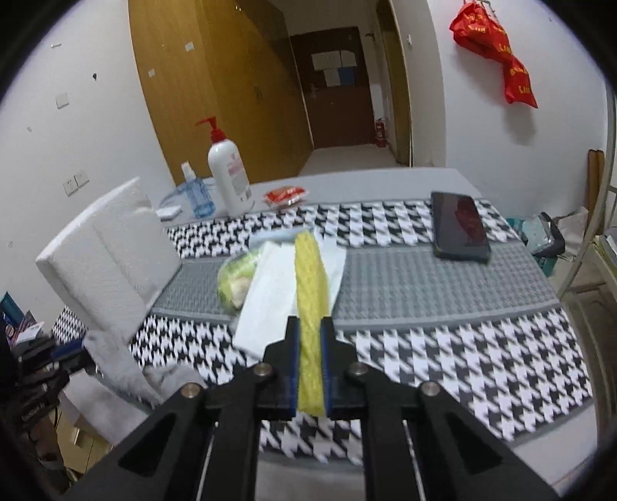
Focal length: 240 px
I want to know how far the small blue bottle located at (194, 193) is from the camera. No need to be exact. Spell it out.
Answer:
forty-five centimetres
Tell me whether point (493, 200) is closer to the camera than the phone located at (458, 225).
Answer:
no
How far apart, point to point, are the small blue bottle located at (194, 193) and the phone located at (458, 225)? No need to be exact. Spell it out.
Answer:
forty-nine centimetres
